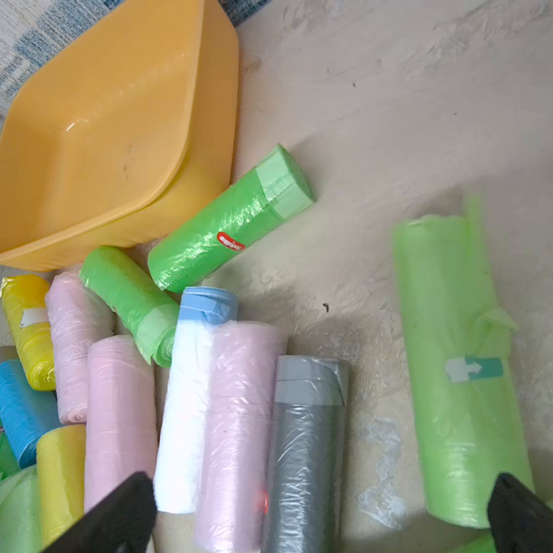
<question>How far must the arm move sideways so the gripper is aligned with the pale green roll at [464, 372] (centimetres)?</question>
<answer>right by 6.6</answer>
<question>How far must the jaws travel forward to reach the level of the pale green roll at [464, 372] (centimetres)? Leave out the unit.</question>
<answer>6.9</answer>
